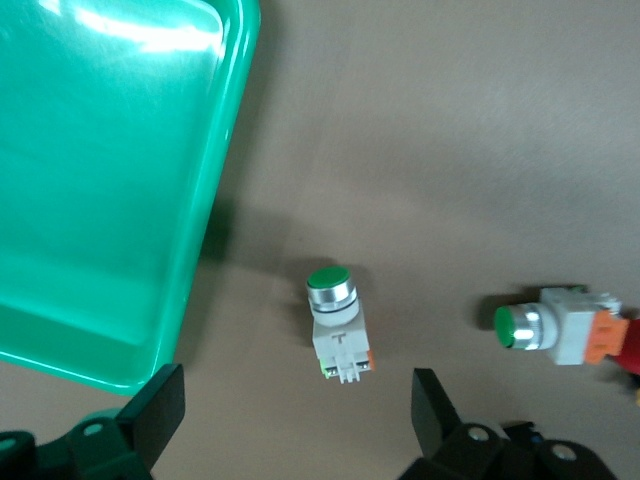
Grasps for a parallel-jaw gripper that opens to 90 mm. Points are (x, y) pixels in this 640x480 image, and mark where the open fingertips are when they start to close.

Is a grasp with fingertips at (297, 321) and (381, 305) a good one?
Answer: Yes

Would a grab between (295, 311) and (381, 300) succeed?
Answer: Yes

